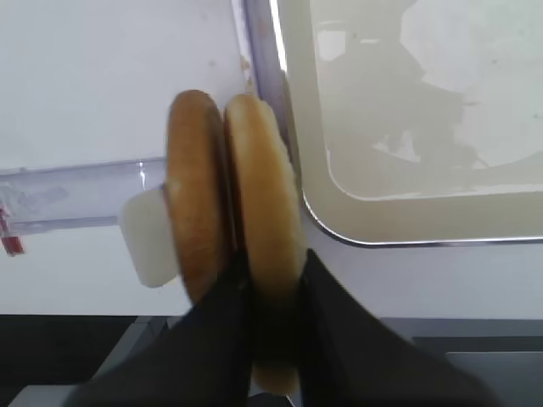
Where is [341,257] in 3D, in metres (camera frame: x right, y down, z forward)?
(0.036, 0.038, 0.214)

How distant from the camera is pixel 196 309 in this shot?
84 millimetres

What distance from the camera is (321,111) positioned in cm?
18.5

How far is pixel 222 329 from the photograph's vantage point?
2.98 inches

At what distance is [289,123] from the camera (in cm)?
17.7

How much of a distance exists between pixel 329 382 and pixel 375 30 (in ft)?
0.47

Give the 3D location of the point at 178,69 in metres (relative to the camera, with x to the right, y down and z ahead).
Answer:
(-0.043, -0.052, 0.190)

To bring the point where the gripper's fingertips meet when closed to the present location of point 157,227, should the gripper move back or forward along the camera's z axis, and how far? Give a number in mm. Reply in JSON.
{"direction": "forward", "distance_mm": 43}

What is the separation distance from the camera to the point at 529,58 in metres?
0.16

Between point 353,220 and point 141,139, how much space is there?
0.11 m

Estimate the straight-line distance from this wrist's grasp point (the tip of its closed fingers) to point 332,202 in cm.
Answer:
7.7

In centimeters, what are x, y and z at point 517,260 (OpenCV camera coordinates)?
(11.5, 3.6, 19.6)

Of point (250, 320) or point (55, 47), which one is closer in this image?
point (250, 320)

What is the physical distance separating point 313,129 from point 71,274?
176mm

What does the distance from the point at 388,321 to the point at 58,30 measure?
0.717 feet

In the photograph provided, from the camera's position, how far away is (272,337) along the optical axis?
103 millimetres

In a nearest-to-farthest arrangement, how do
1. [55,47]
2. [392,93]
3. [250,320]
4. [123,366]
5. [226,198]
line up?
1. [123,366]
2. [250,320]
3. [226,198]
4. [392,93]
5. [55,47]

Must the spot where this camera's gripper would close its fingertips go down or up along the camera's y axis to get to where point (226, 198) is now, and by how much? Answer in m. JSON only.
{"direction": "up", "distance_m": 0.024}

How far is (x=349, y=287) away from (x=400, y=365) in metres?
0.16

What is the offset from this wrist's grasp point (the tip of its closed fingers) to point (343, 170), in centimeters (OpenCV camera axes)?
(3.2, -3.4, 7.3)

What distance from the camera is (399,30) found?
0.17 m

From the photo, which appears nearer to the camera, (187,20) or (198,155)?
(198,155)

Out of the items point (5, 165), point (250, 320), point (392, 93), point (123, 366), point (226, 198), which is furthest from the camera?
point (5, 165)

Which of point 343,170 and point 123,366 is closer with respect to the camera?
point 123,366

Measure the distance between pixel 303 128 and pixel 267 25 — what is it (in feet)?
0.15

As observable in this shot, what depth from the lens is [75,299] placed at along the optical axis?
10.39 inches

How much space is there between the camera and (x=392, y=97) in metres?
0.18
